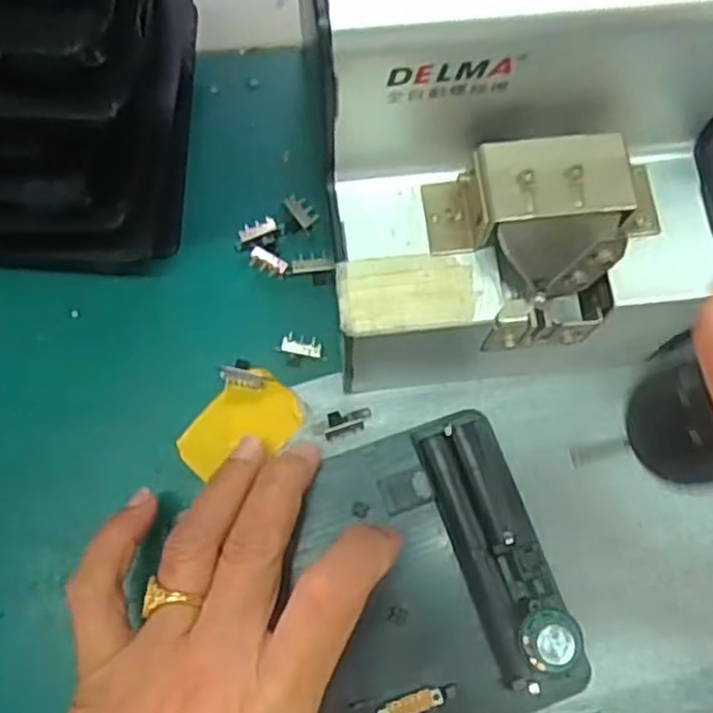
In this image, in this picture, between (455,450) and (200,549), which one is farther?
(455,450)

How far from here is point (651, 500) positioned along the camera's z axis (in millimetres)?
292

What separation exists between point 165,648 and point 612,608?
0.17m

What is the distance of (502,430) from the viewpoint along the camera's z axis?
297 millimetres

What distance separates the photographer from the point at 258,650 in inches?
8.93

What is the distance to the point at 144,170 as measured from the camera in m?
0.28

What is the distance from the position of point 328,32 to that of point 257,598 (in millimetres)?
168

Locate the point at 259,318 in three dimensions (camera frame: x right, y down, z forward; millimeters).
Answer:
(-40, -16, 309)

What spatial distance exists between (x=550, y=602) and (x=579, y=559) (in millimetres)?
21

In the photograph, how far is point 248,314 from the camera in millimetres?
310

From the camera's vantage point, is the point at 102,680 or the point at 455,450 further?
the point at 455,450

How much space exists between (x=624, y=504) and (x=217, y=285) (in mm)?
186

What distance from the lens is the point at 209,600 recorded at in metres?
0.24

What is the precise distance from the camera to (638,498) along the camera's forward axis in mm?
293

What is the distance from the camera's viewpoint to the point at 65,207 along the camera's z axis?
253mm

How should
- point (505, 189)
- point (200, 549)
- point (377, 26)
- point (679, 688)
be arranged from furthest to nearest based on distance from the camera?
point (679, 688), point (200, 549), point (505, 189), point (377, 26)

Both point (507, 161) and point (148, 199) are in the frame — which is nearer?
point (507, 161)

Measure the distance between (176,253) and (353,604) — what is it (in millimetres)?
170

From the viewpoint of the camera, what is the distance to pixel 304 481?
27.1cm

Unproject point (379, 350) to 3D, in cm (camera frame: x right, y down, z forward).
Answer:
(0.9, -0.2, 30.1)

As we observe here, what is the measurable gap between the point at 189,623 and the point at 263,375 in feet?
0.34

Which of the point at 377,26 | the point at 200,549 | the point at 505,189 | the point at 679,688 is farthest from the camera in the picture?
the point at 679,688

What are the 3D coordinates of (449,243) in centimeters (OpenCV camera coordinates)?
(2.9, -3.6, 23.7)
